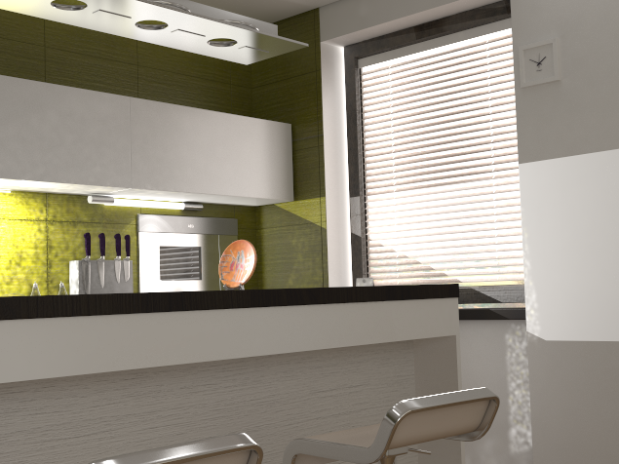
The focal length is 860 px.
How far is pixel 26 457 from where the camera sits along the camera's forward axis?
2.23m

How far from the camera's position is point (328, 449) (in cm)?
217

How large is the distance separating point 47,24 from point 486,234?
2.33 metres

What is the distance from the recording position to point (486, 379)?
3.92 m

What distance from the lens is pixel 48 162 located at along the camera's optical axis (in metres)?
3.75

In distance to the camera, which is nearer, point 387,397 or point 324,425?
point 324,425

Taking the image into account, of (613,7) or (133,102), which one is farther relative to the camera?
(133,102)

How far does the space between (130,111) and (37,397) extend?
2.06 metres

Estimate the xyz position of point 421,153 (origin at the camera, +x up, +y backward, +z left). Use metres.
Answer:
(0.41, -4.45, -0.58)

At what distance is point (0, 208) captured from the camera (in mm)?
3934

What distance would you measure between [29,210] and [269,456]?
6.14 ft

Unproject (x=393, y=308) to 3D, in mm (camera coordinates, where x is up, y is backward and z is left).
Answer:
(-267, -3007, -293)

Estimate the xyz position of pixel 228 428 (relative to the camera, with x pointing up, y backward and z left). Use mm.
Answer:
(-612, -2703, 251)

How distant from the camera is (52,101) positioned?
3781 millimetres

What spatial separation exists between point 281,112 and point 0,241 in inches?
68.1

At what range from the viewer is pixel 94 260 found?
408 centimetres

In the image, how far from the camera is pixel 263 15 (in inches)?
190

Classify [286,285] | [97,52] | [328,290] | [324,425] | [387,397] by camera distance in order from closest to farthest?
[328,290], [324,425], [387,397], [97,52], [286,285]

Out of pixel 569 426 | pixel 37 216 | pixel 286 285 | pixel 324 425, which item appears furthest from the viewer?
pixel 286 285

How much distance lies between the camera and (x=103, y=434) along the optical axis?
239 cm

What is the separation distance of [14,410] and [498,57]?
12.3m

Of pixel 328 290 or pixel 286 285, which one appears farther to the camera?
pixel 286 285

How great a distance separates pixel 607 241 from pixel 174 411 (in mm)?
1871
